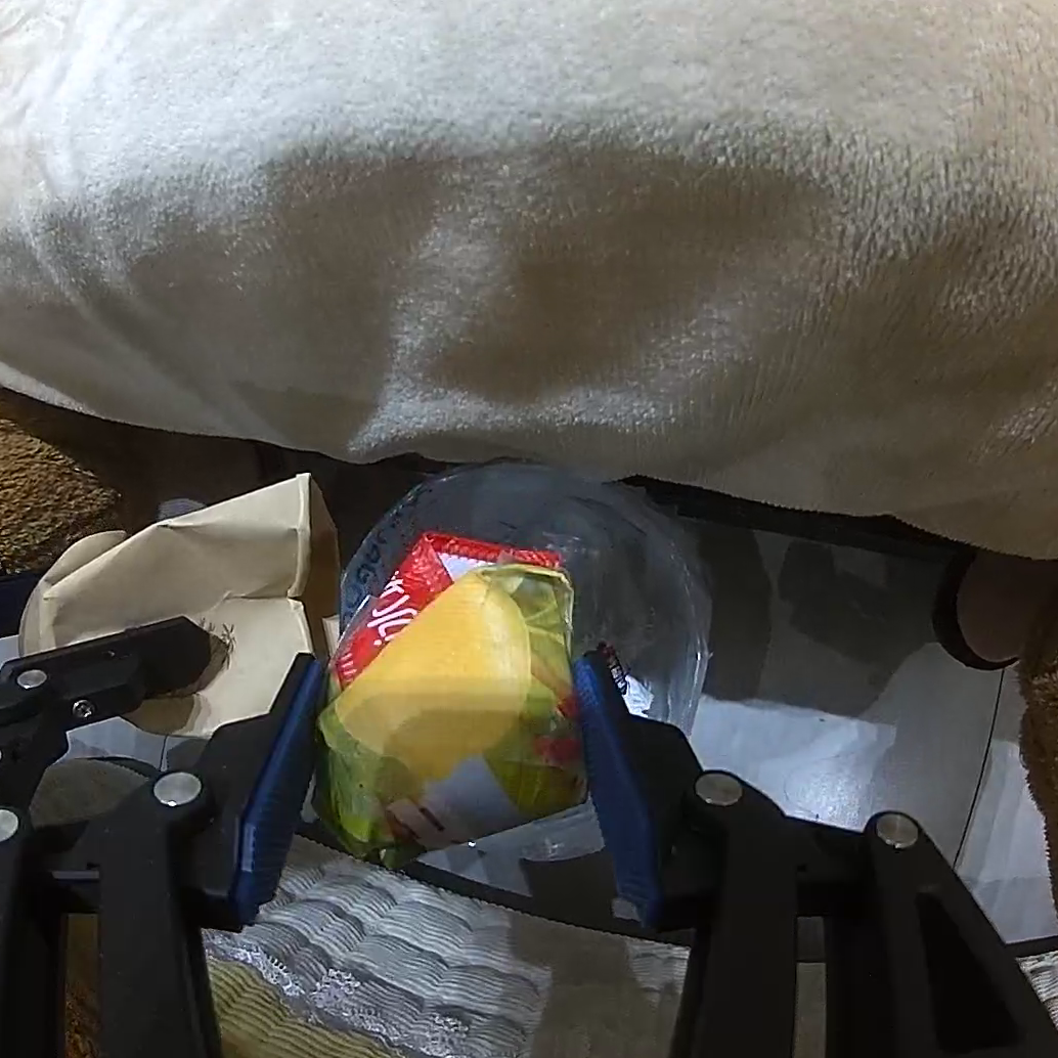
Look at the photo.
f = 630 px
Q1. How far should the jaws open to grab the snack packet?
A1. 4.4 cm.

